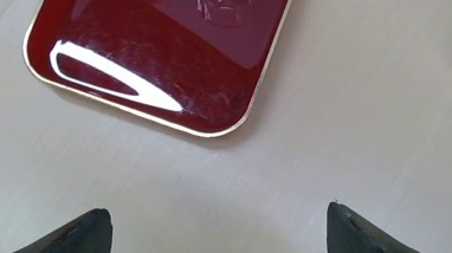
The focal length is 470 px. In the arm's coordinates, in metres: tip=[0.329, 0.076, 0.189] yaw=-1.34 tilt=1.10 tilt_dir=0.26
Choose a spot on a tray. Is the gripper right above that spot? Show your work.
Tray: at (124, 36)
Spot straight below the gripper: (244, 241)
Error right in the image ≈ -0.083 m
Error up in the image ≈ 0.146 m
Image right, in the arm's axes = (cos(yaw), sin(yaw)) = (cos(-1.34), sin(-1.34)) = (0.229, -0.973)
Image up, in the arm's axes = (-sin(yaw), cos(yaw)) = (0.973, 0.229)
Move = error right × image right + error up × image up = -0.083 × (0.229, -0.973) + 0.146 × (0.973, 0.229) = (0.123, 0.114) m
Target = tip + move = (0.329, 0.076) + (0.123, 0.114) = (0.452, 0.190) m
Length of the move = √(0.123² + 0.114²) = 0.168 m
Lined up (within 0.02 m)? 0.168 ≥ 0.02, so no
